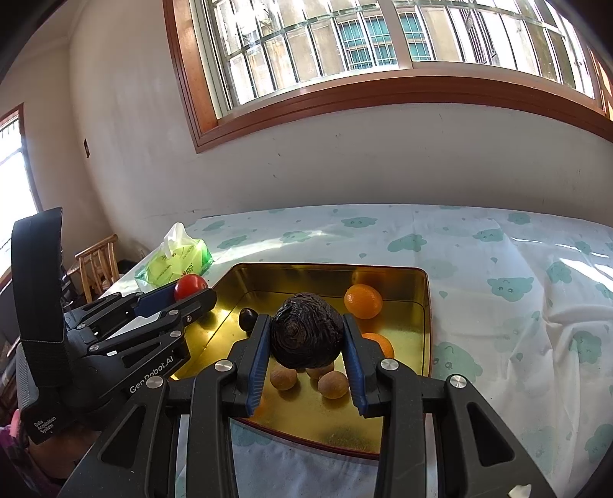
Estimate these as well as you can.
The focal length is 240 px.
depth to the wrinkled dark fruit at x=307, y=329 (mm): 103
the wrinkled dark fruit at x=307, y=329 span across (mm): 35
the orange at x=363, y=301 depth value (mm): 229
